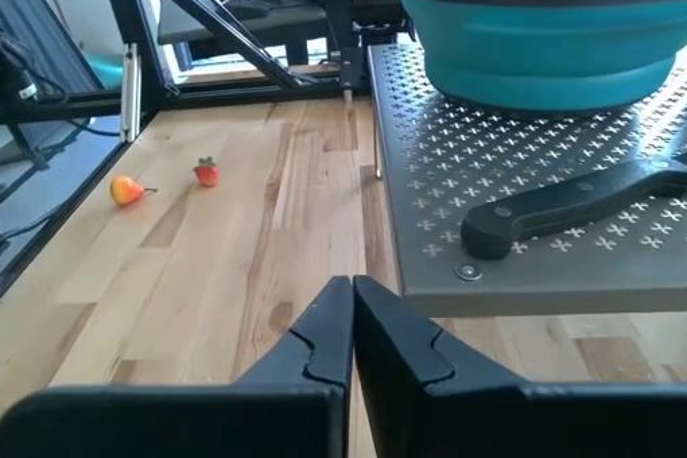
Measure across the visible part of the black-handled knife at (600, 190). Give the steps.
Physical size ≈ 1.9 cm
Edge pixels: (595, 172), (608, 216)
Apparent size = √((608 - 595)² + (216 - 172)²) = 46 px
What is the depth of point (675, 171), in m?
0.17
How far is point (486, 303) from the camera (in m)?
0.15
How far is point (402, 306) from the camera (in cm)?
8.5
